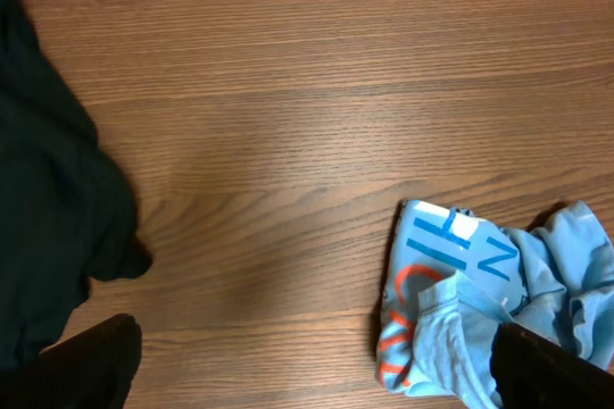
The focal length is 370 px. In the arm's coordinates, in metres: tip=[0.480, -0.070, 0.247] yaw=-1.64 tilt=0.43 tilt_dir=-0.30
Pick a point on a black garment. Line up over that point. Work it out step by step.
Black garment: pixel (46, 206)
Spot straight below the gripper: (289, 231)
Gap right in the picture ≈ -0.198 m
Gap up in the picture ≈ 0.023 m
Picture right, in the arm's axes = (cos(yaw), sin(yaw)) = (cos(-1.64), sin(-1.64)) = (-0.069, -0.998)
Picture up, in the arm's axes = (-sin(yaw), cos(yaw)) = (0.998, -0.069)
Move = gap right × picture right + gap up × picture up = -0.198 × (-0.069, -0.998) + 0.023 × (0.998, -0.069) = (0.037, 0.196) m
New position = tip + move = (0.480, -0.070) + (0.037, 0.196) = (0.517, 0.126) m
Distance to move = √(0.037² + 0.196²) = 0.199 m
Already lined up (within 0.02 m)? 0.199 ≥ 0.02, so no
